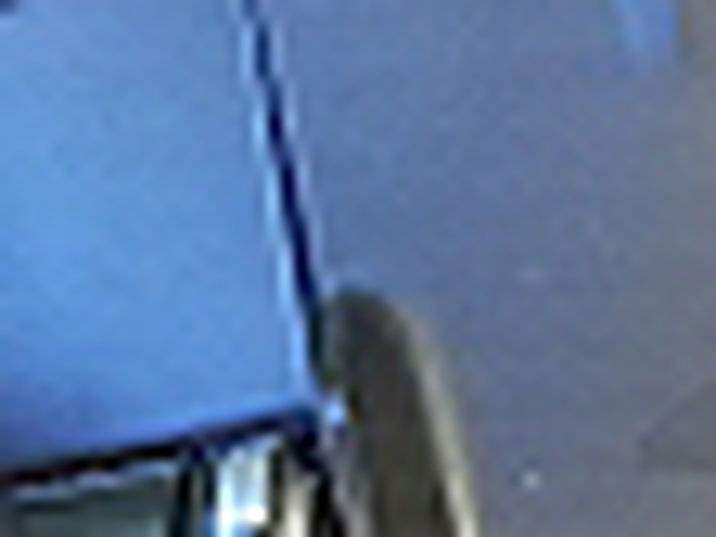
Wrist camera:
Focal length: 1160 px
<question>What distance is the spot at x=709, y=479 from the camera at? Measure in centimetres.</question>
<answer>Its depth is about 34.1 centimetres.</answer>
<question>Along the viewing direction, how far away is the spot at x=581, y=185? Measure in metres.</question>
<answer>0.373 metres from the camera.</answer>
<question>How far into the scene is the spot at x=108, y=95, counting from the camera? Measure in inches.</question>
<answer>Its depth is about 19.8 inches.</answer>
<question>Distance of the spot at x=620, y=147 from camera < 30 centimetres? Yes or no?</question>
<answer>No.</answer>
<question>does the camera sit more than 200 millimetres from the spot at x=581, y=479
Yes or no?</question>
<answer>Yes.</answer>
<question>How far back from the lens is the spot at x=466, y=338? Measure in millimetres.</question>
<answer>Approximately 373 millimetres.</answer>
